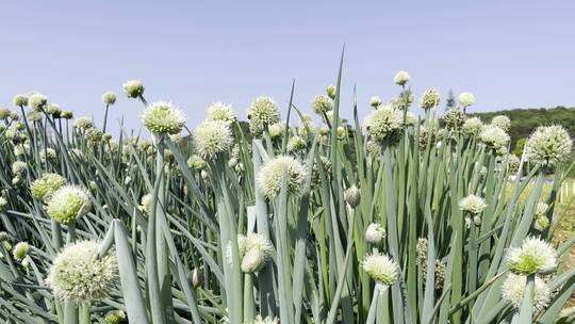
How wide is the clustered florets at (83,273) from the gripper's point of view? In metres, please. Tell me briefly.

0.058 metres wide.

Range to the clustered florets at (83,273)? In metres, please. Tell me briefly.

Its depth is about 0.559 metres.

